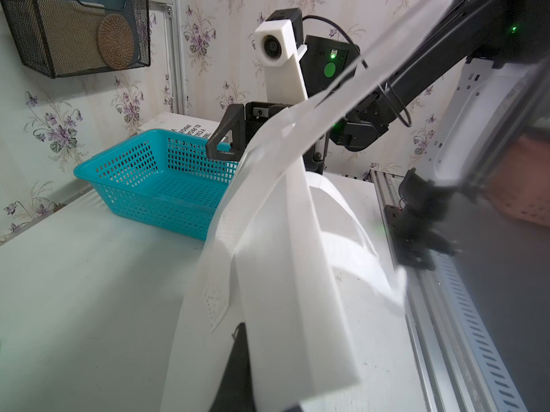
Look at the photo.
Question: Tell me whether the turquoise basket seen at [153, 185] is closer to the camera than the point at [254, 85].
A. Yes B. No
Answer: A.

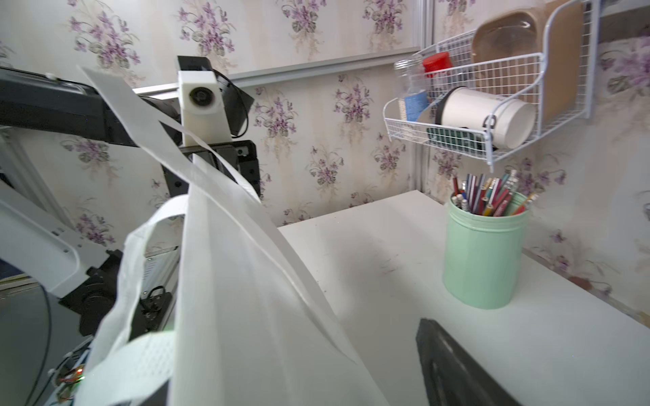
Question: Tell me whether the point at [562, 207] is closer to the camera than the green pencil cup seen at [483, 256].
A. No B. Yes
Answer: A.

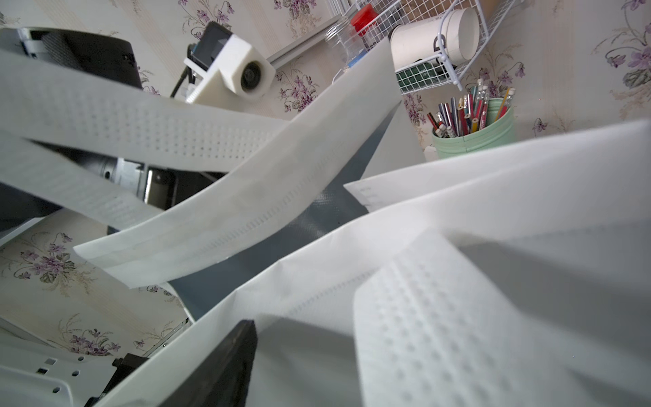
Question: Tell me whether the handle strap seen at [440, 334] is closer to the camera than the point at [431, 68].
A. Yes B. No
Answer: A.

